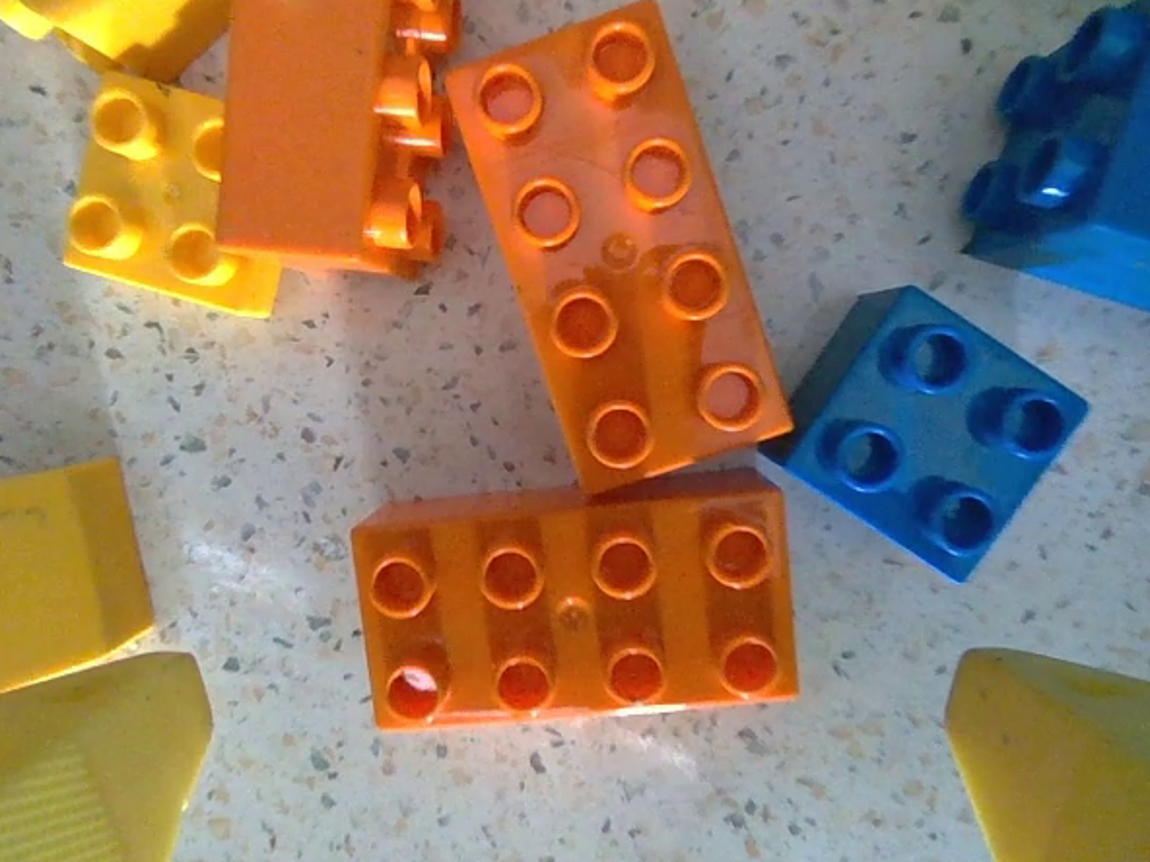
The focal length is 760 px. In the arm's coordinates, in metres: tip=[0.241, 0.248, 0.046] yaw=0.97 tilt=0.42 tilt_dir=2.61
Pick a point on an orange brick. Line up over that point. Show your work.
Orange brick: pixel (575, 121)
Where the gripper would land: (578, 646)
Gap right in the picture ≈ 0.001 m
Gap up in the picture ≈ 0.073 m
Picture right, in the arm's axes = (cos(yaw), sin(yaw)) = (cos(0.97), sin(0.97)) = (0.565, 0.825)
Picture up, in the arm's axes = (-sin(yaw), cos(yaw)) = (-0.825, 0.565)
Move = gap right * picture right + gap up * picture up = 0.001 * (0.565, 0.825) + 0.073 * (-0.825, 0.565) = (-0.060, 0.042) m
Goal = tip + move = (0.241, 0.248) + (-0.060, 0.042) = (0.181, 0.290) m
Length of the move = sqrt((-0.060)^2 + 0.042^2) = 0.073 m
Lined up already (within 0.02 m)? 0.073 >= 0.02, so no
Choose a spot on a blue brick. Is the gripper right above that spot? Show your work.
Blue brick: pixel (931, 426)
Where the gripper would land: (578, 646)
Gap right in the picture ≈ 0.050 m
Gap up in the picture ≈ 0.030 m
Picture right, in the arm's axes = (cos(yaw), sin(yaw)) = (cos(0.97), sin(0.97)) = (0.565, 0.825)
Picture up, in the arm's axes = (-sin(yaw), cos(yaw)) = (-0.825, 0.565)
Move = gap right * picture right + gap up * picture up = 0.050 * (0.565, 0.825) + 0.030 * (-0.825, 0.565) = (0.003, 0.058) m
Goal = tip + move = (0.241, 0.248) + (0.003, 0.058) = (0.244, 0.306) m
Length of the move = sqrt(0.003^2 + 0.058^2) = 0.058 m
Lined up (within 0.02 m)? 0.058 >= 0.02, so no
